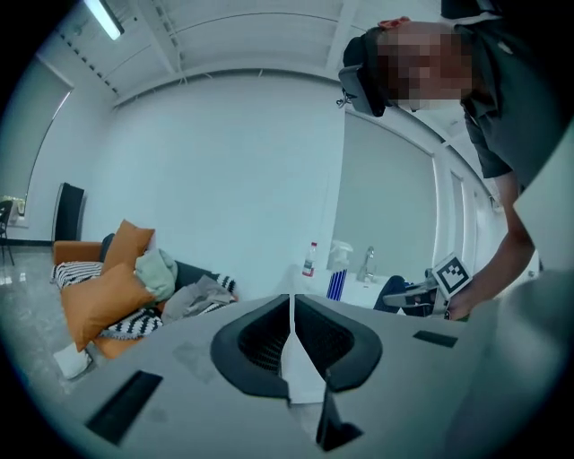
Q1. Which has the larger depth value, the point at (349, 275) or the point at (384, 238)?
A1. the point at (384, 238)

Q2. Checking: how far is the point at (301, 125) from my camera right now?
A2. 1001 millimetres

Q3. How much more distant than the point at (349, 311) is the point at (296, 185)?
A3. 883 millimetres

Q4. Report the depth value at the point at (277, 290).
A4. 899 millimetres

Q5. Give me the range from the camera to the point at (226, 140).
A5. 961 millimetres

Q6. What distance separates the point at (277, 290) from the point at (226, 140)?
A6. 1258 millimetres

